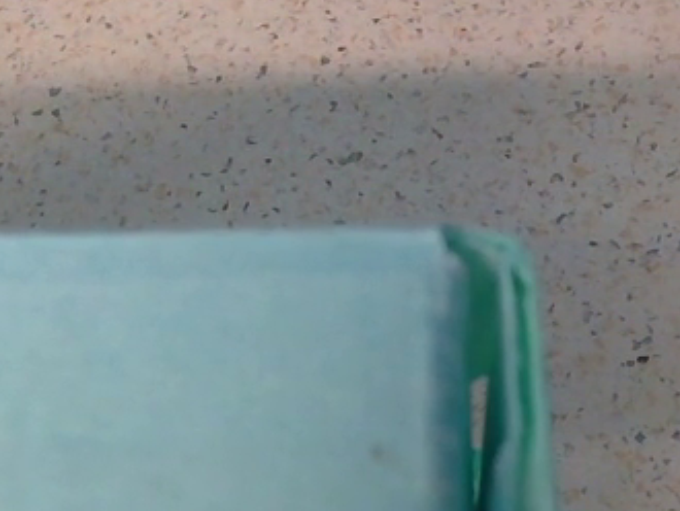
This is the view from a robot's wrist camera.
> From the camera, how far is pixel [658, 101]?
8.9 in, roughly.
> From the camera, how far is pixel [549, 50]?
9.6 in, roughly.
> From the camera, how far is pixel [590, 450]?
7.3 in, roughly.
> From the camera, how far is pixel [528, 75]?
9.5 in, roughly.
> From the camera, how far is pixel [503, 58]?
9.7 in, roughly.
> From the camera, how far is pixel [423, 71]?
9.9 in, roughly.
